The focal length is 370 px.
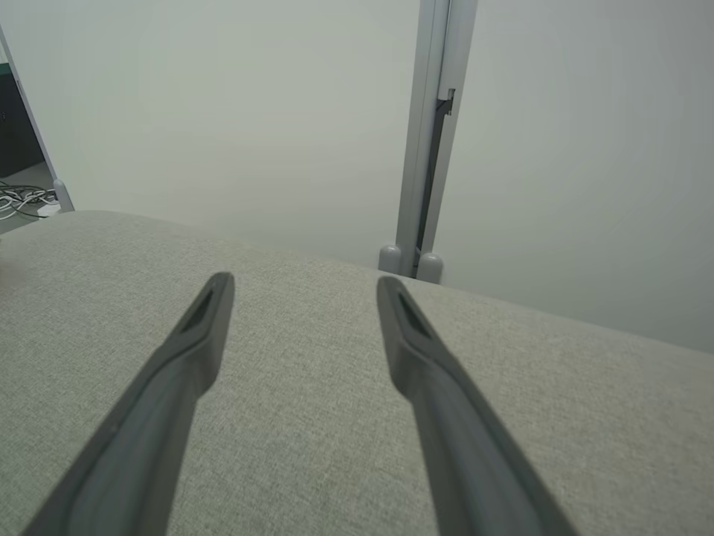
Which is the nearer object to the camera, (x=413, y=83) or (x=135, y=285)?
(x=135, y=285)

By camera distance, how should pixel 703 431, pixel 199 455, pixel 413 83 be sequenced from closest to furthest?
1. pixel 199 455
2. pixel 703 431
3. pixel 413 83

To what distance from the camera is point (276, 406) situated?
0.736 ft

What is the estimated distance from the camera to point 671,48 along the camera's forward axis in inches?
16.24

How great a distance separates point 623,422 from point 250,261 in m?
0.332

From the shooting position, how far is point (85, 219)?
1.584ft

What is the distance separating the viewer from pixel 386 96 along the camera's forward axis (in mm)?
540

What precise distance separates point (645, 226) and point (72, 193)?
1312mm

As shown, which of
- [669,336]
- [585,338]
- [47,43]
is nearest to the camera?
[585,338]

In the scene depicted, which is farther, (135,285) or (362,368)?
(135,285)

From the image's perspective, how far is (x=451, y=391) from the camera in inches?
2.84

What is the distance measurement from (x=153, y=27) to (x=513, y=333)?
76.0 centimetres

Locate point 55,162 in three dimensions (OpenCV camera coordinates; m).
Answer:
(-0.861, -0.303, 0.919)

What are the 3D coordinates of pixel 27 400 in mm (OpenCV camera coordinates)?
(-220, 89, 212)

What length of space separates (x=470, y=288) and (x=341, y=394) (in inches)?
18.41

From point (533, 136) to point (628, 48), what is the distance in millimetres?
128

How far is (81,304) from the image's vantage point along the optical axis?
29.8 centimetres

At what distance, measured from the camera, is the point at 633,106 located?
17.80 inches

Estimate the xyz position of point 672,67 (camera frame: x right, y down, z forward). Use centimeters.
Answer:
(34.4, -21.9, 42.1)

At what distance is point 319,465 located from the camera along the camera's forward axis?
0.196 metres

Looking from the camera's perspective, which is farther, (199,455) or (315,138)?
(315,138)

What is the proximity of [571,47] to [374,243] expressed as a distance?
1.254 feet

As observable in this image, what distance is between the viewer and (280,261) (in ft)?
1.294
